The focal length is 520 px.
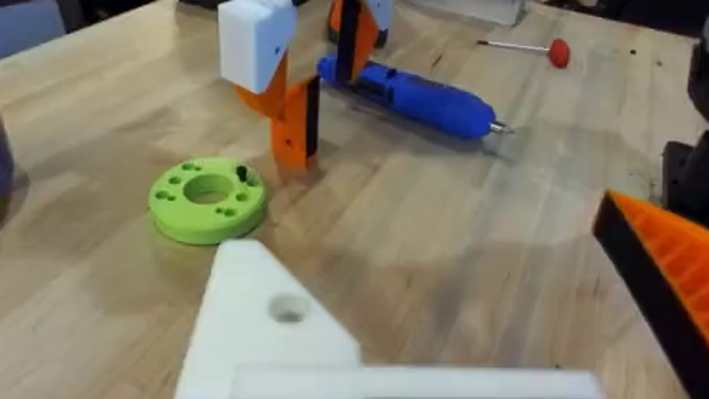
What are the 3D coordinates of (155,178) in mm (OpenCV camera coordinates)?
(-169, -18, 446)

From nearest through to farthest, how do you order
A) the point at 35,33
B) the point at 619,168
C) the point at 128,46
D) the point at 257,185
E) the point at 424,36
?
the point at 257,185
the point at 619,168
the point at 128,46
the point at 424,36
the point at 35,33

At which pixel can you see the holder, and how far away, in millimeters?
(277, 338), 125 millimeters

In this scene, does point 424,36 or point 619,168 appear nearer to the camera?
point 619,168

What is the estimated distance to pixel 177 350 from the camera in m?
0.321

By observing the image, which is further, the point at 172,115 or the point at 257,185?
the point at 172,115

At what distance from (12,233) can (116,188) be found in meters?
0.080

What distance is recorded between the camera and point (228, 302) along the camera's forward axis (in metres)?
0.134

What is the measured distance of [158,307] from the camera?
0.344 metres

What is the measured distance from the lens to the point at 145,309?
1.123ft

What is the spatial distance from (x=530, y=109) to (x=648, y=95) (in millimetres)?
178

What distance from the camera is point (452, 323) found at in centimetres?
35.5

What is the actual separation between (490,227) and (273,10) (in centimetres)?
24.2

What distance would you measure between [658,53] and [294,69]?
1.774ft

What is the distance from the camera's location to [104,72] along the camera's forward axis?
22.88 inches

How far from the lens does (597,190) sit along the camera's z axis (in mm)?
486

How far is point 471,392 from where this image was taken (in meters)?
0.102

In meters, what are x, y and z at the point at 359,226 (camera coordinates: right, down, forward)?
(0.004, 0.021, 0.422)
